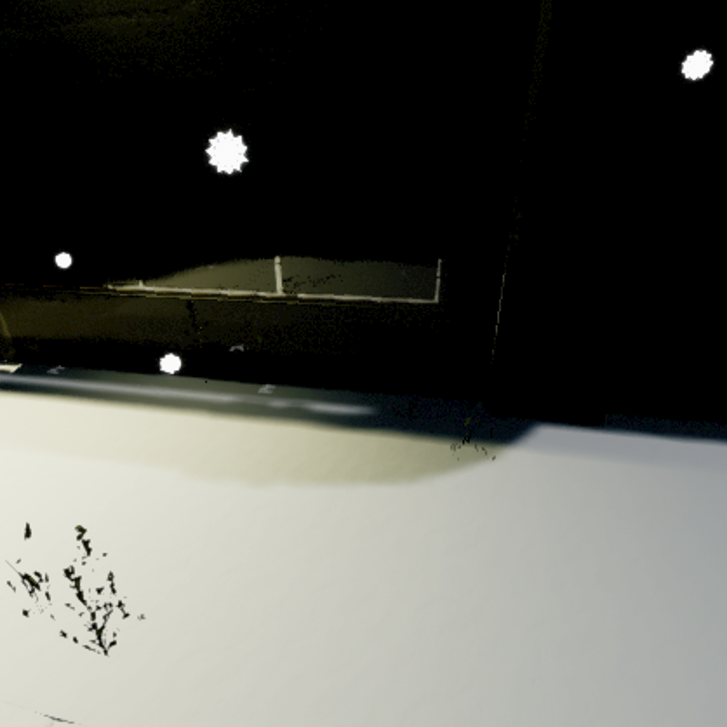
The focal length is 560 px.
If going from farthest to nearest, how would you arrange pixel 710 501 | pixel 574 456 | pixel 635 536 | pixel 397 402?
pixel 397 402, pixel 574 456, pixel 710 501, pixel 635 536

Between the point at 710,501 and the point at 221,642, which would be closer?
the point at 221,642

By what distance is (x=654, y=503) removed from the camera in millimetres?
4217

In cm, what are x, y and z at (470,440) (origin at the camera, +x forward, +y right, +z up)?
(490, 90, -70)

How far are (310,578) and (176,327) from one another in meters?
3.22

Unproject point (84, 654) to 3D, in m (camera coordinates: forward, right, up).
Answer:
(2.96, -1.63, -1.71)

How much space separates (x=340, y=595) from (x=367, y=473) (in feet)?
4.05

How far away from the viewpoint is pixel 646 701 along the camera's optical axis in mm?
2879

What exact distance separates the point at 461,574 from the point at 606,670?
0.92 metres

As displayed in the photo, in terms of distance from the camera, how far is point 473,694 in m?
2.86

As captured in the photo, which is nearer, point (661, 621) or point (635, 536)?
point (661, 621)

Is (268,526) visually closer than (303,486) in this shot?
Yes

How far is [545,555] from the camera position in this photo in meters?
3.73

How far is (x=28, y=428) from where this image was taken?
5.03m

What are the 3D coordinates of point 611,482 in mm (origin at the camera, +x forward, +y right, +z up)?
(4420, 1870, -940)

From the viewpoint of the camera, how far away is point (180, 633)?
3.10 m

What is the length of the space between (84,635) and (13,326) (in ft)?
14.1

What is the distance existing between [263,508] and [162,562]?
0.83 metres

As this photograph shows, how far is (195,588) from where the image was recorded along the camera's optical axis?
3397 millimetres

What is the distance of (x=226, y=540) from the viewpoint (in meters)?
3.79

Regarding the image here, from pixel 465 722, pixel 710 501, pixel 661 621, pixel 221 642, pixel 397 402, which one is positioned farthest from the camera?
pixel 397 402

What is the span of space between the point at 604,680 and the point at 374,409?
2.93 meters

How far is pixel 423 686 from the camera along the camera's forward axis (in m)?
2.88
